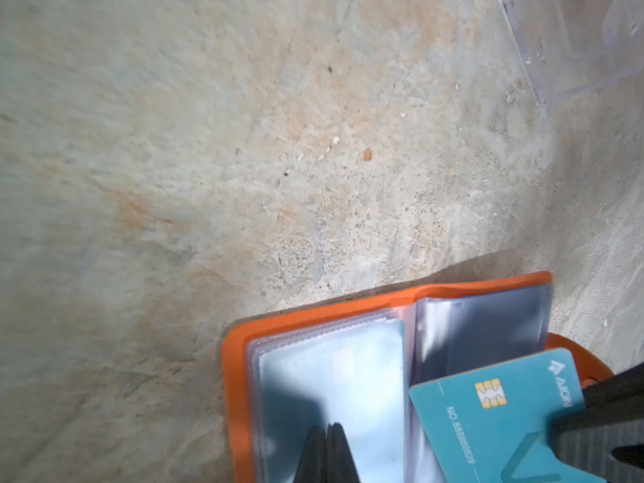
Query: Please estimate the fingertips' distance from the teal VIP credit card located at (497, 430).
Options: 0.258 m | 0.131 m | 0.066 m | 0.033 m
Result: 0.066 m
